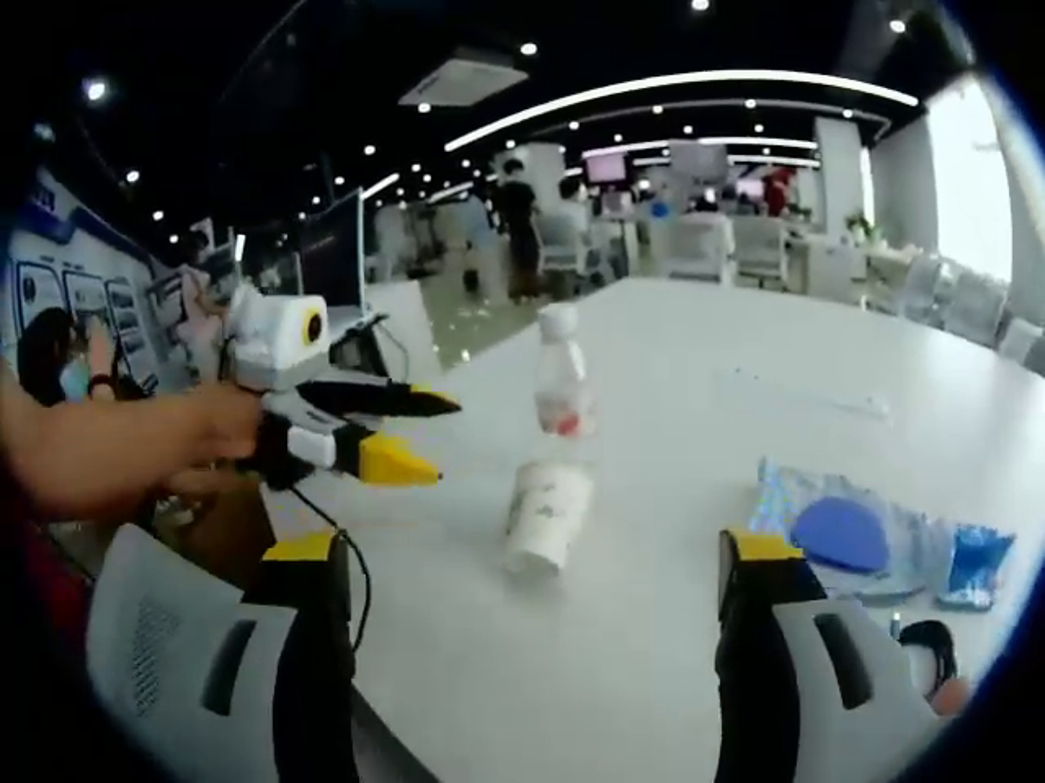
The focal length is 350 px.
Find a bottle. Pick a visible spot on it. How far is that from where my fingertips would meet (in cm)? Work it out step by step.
Where the fingertips would meet: pixel (558, 526), depth ≈ 12.8 cm
Bottle: pixel (564, 387), depth ≈ 29.7 cm
Ahead = object depth − fingertip depth = 29.7 − 12.8 = 16.9 cm
Right of the fingertips ≈ 1.8 cm
Down from the fingertips ≈ -5.3 cm
Total distance = √(ahead² + right² + down²) = √(16.9² + 1.8² + (-5.3)²) = 17.8 cm
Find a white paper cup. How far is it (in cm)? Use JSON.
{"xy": [552, 490], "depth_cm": 26.0}
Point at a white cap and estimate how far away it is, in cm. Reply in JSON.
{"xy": [557, 318], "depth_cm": 27.7}
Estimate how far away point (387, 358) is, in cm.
192.8
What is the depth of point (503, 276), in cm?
408.6
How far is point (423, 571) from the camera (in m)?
0.269
